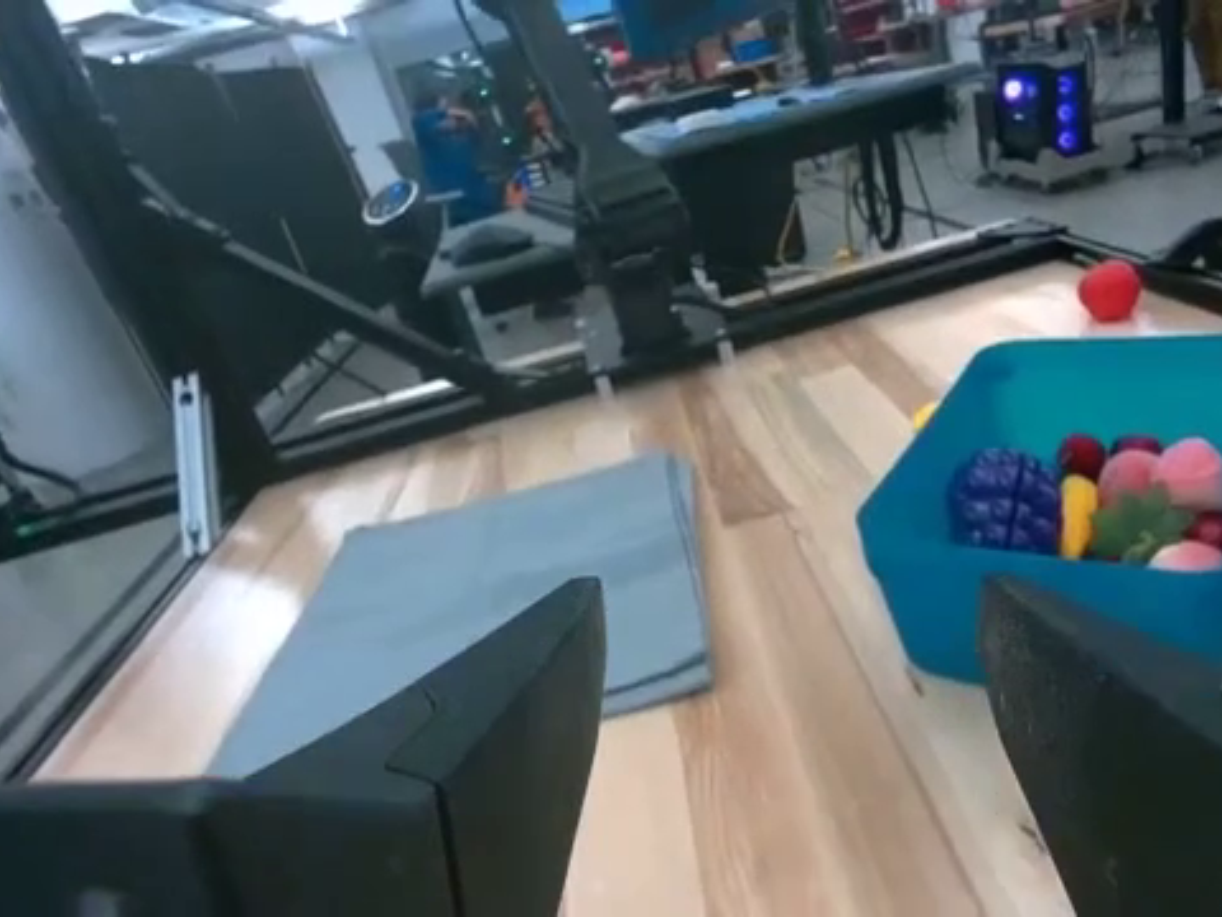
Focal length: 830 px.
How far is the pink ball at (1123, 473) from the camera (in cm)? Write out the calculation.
Actual size ≈ 2.4 cm
Endpoints: (1099, 482), (1156, 462)
Size in the image = √((1156 - 1099)² + (482 - 462)²) = 60 px
Depth = focal length × actual size / size in the image = 830 × 2.4 / 60 = 33.2 cm
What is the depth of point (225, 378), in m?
0.66
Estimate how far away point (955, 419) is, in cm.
38.6
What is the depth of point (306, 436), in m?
0.73
